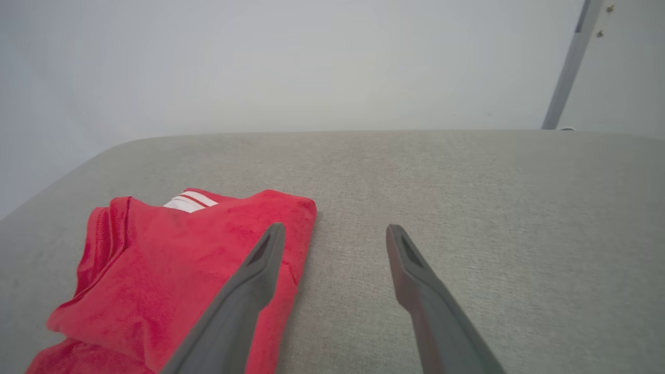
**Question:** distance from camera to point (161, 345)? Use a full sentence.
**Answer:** Point (161, 345) appears at a camera distance of 6.9 in.

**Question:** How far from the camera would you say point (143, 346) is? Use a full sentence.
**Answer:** The range from the camera to point (143, 346) is 7.0 in.

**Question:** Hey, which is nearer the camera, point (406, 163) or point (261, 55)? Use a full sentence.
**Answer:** For point (406, 163) versus point (261, 55), closer to the camera is point (406, 163).

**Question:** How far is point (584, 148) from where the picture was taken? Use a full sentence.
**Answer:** Point (584, 148) is at a depth of 11.6 in.

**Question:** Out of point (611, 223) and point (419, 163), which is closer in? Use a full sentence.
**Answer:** In the comparison between point (611, 223) and point (419, 163), the closer to the camera is point (611, 223).

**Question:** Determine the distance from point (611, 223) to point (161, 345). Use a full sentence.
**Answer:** Measured in 3D, the distance from point (611, 223) to point (161, 345) is 14.4 in.

